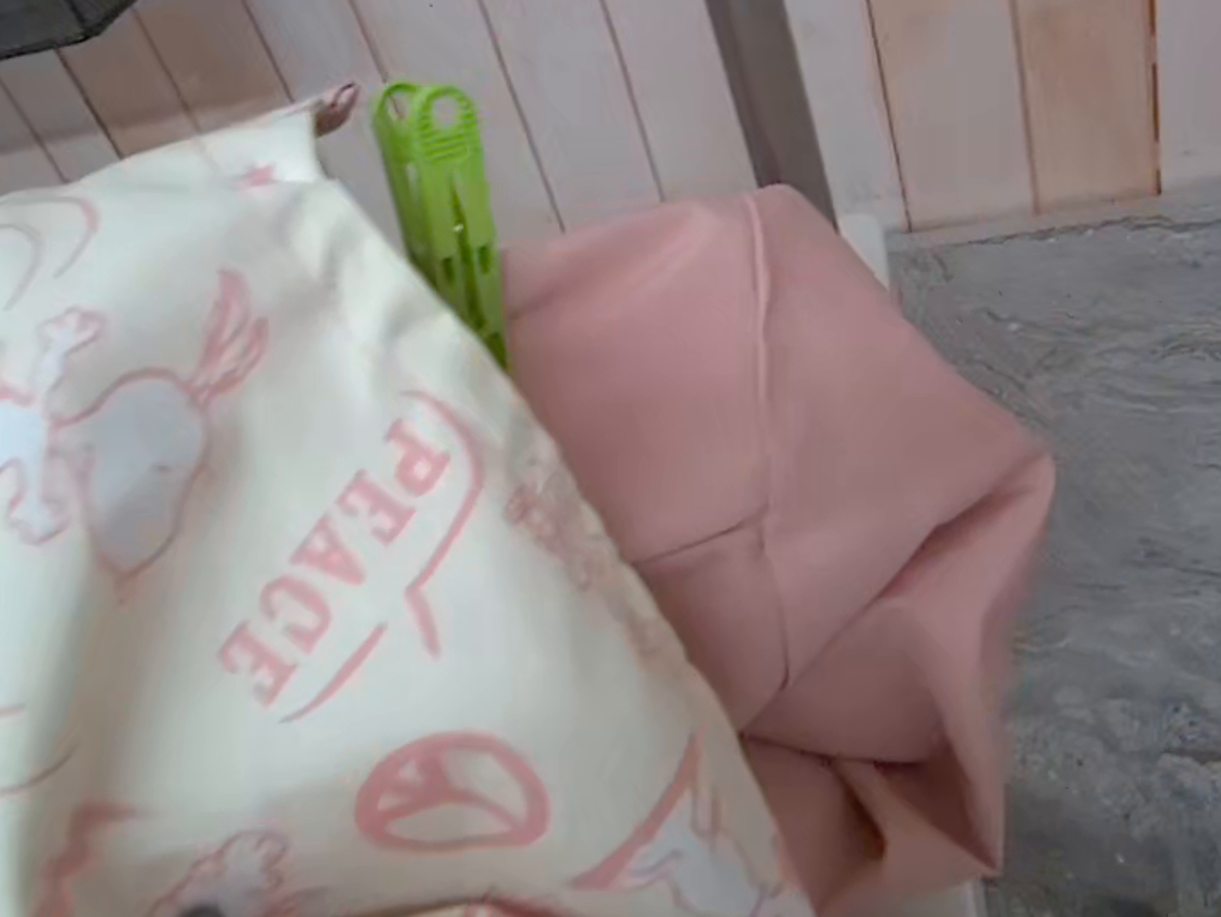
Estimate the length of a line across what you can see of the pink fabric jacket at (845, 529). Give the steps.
Real size ≈ 15.4 cm
Edges: (661, 208), (1003, 804)
Size in pixels = √((1003 − 661)² + (804 − 208)²) = 687 px
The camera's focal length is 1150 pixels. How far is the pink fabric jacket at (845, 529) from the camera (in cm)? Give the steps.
Distance = focal length × real size / size in pixels = 1150 × 15.4 / 687 = 25.8 cm
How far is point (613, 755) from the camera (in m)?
0.18
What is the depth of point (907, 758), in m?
0.28
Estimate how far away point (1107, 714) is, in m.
0.41
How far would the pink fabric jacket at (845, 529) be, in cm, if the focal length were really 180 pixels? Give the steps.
Distance = focal length × real size / size in pixels = 180 × 15.4 / 687 = 4.0 cm
